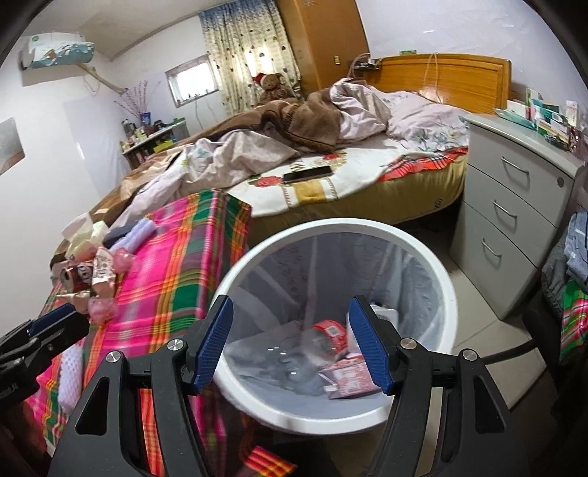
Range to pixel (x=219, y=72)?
It's roughly 75.6 in from the lens.
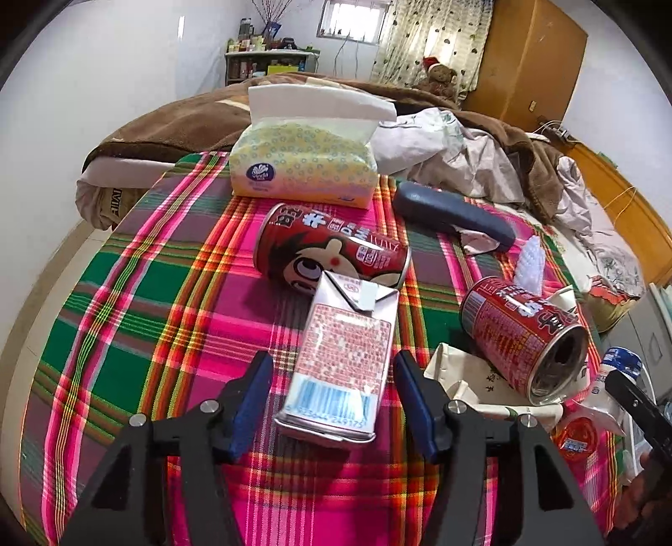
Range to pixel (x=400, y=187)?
It's roughly 9.6 in from the lens.
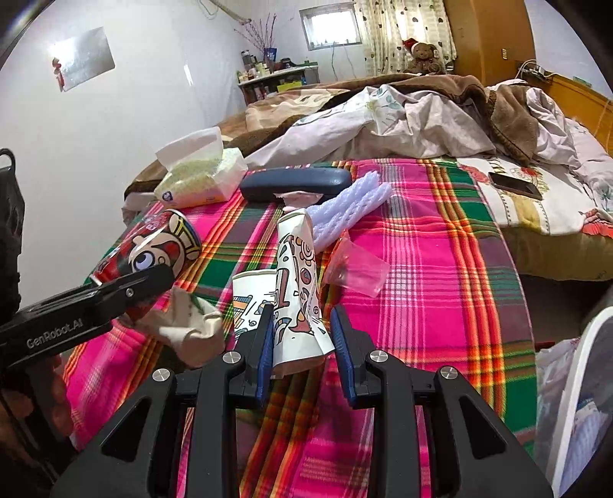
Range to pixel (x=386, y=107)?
It's roughly 19.4 in from the lens.
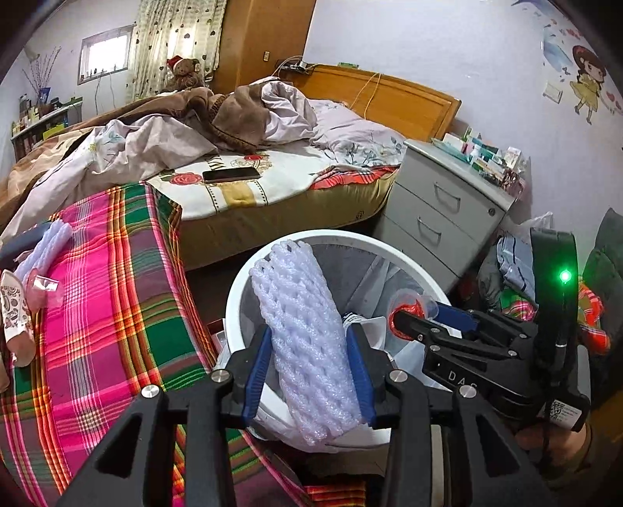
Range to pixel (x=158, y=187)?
It's roughly 20.4 in from the lens.
